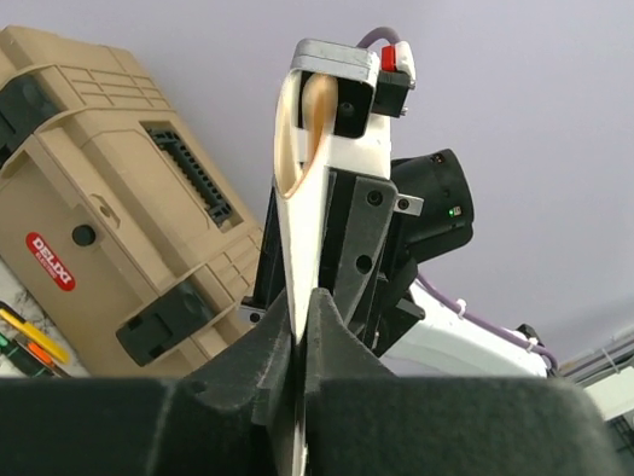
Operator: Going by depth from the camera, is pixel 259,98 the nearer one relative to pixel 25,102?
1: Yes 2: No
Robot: 2
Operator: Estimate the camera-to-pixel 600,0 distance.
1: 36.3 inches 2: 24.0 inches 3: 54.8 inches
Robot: 2
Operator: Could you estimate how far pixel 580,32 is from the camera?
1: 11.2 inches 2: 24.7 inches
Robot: 2
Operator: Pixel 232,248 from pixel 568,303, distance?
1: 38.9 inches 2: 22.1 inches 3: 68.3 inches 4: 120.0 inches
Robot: 2
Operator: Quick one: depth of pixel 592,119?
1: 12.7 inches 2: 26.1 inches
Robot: 2
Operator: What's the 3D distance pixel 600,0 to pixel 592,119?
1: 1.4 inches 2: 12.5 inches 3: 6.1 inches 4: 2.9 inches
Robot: 3
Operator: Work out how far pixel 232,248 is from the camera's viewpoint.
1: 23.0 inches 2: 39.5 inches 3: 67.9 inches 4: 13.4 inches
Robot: 1
